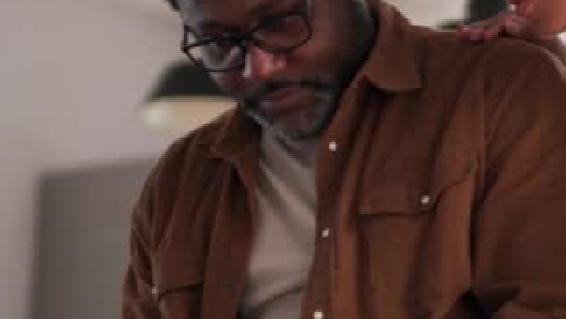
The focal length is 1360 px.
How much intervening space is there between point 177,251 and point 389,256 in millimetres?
296

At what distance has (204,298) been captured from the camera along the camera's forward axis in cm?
151

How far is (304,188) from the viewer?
1.56 m

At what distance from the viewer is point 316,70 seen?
1.51m

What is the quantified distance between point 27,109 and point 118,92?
535 millimetres

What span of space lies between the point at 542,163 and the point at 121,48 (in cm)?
415

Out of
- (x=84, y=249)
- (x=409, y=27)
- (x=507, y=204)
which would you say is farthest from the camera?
(x=84, y=249)

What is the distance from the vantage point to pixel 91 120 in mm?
5164

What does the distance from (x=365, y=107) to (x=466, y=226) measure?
22 cm

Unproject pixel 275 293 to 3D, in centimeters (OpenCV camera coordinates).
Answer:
(-1, 15, 149)

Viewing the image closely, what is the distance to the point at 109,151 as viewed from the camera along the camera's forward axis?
5247mm

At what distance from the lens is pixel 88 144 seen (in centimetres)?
513

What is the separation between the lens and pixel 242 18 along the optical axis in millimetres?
1502

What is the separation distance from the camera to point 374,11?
162 cm

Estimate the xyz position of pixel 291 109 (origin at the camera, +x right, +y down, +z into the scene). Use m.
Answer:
(0.01, -0.06, 1.52)

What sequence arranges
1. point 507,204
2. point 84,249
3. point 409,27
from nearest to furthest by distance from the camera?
point 507,204 → point 409,27 → point 84,249

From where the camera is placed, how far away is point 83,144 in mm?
5105

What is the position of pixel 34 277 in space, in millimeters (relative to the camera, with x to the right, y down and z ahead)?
(-880, 418, 4863)

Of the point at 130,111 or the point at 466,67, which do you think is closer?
the point at 466,67

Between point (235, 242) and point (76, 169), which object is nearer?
point (235, 242)

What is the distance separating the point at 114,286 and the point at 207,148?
113 inches

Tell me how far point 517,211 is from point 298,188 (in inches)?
12.6
